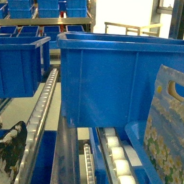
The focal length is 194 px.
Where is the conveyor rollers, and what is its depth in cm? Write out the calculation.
Pixel: (118, 166)
Opposite edges: (105, 166), (128, 157)
Size in the image = √((128 − 105)² + (166 − 157)²) = 25 px
Real size ≈ 4.3 cm
Depth = focal length × real size ÷ size in the image = 194 × 4.3 ÷ 25 = 33.4 cm
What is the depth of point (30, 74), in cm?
60.3
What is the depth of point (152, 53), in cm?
35.6
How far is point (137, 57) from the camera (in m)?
0.352
